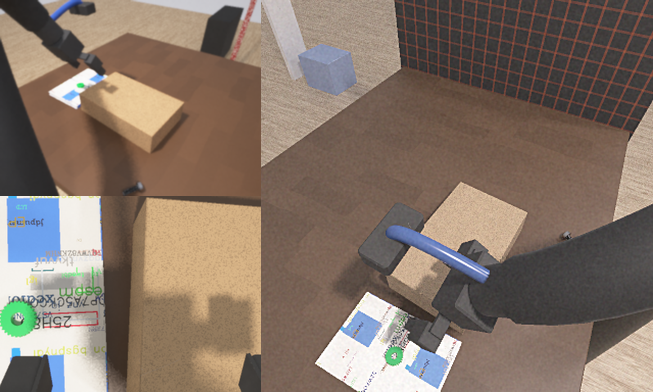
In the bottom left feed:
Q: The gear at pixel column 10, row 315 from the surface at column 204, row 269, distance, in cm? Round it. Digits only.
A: 14
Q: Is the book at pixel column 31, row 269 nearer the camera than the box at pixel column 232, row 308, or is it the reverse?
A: box
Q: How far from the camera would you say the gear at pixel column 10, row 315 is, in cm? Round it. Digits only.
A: 22
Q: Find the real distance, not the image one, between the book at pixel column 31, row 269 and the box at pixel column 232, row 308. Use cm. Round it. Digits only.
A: 15
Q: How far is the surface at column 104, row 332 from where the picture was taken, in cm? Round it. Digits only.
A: 24
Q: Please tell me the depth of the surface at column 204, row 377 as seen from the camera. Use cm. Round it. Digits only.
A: 19
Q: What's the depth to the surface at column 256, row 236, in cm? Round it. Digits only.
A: 20
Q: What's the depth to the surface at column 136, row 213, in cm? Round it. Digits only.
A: 26
